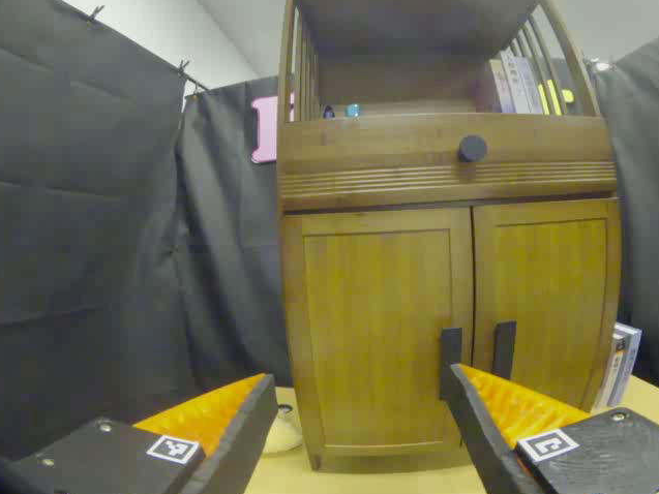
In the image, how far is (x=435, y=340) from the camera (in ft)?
1.53

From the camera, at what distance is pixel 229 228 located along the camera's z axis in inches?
45.69

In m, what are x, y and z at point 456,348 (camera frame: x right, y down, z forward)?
(0.183, 0.176, 0.442)

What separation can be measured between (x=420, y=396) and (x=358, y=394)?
101 millimetres

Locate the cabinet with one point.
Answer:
(450,245)

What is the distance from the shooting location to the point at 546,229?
43.0 centimetres

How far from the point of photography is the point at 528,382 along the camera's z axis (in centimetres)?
44.7

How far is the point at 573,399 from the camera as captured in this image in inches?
17.49

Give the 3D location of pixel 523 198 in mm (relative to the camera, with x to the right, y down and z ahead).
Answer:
(301, -77, 444)

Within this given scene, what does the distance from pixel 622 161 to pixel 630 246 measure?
0.38 m

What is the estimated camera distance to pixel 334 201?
1.501ft

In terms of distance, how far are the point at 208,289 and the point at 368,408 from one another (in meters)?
0.87

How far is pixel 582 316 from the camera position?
43.1 centimetres

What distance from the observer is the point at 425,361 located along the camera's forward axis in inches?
18.54
